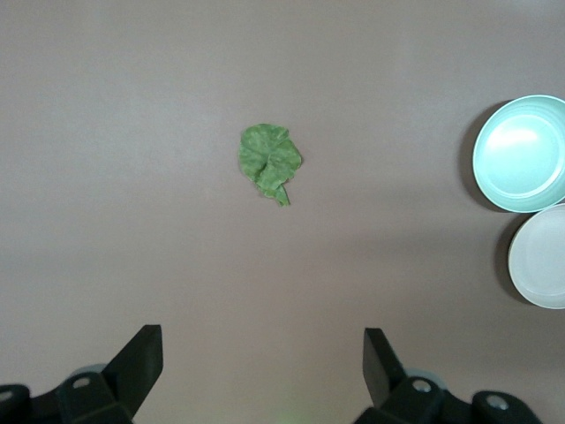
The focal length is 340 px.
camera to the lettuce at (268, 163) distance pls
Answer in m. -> 0.599 metres
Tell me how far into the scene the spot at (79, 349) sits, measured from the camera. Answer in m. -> 0.660 metres
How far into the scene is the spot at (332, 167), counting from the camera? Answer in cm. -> 60.8 centimetres
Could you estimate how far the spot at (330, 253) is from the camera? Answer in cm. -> 63.3 centimetres
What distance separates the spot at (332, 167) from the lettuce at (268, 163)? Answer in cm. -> 11.3 centimetres
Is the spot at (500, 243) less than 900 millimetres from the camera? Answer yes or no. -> yes
